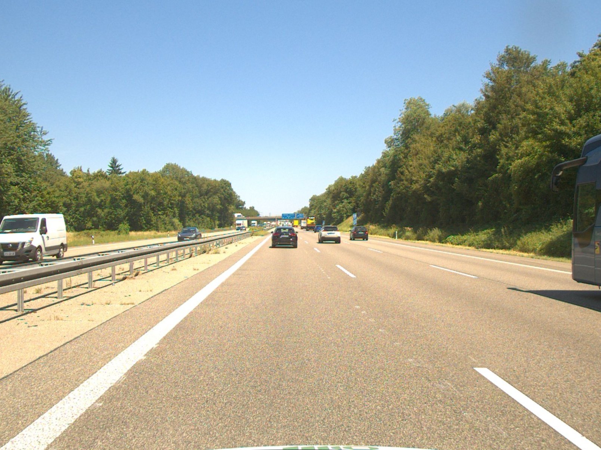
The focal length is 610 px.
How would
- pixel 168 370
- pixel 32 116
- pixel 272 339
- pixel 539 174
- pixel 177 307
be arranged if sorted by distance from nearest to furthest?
pixel 168 370, pixel 272 339, pixel 177 307, pixel 539 174, pixel 32 116

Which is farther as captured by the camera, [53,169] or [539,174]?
[53,169]

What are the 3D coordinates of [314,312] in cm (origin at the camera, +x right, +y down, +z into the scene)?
(26, 151, 1093)

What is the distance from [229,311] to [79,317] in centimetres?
262

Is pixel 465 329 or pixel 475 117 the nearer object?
pixel 465 329

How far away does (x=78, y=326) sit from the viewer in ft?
31.1

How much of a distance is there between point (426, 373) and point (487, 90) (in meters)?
56.2

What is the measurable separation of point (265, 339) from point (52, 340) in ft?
9.50

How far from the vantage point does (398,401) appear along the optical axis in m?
5.53

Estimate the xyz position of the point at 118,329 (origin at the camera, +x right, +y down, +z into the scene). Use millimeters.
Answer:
(-2726, 1499, 9085)

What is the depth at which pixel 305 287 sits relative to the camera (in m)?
15.7

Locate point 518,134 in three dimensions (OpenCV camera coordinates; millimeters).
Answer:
(17705, -7052, 49199)

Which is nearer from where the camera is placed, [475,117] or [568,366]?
[568,366]

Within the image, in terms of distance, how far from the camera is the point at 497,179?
168 feet

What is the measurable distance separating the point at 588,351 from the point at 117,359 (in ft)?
19.1

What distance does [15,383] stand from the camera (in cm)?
608

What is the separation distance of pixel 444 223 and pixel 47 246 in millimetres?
45069

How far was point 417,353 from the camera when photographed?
7505mm

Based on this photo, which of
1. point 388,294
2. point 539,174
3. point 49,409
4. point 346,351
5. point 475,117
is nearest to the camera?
point 49,409

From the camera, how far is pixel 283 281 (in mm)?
17239

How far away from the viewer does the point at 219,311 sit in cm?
1111

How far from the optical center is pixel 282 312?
11.0m

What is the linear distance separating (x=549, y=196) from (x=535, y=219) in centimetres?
182
